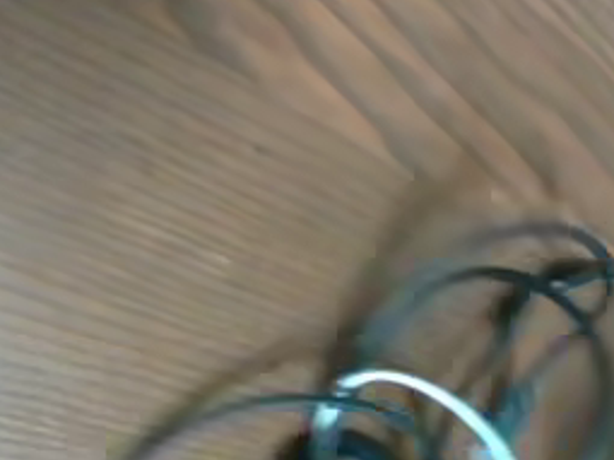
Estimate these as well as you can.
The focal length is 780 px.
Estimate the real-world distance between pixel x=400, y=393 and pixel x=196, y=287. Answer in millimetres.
Looks like 107 mm.

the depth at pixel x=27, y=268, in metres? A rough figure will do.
Roughly 0.21 m from the viewpoint.

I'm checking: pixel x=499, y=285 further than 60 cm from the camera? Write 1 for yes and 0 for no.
0

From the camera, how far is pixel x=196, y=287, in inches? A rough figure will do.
Looks like 9 in.

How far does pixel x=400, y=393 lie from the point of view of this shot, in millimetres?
Approximately 306 mm.

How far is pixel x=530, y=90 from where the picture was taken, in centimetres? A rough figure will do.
It's roughly 31 cm from the lens.

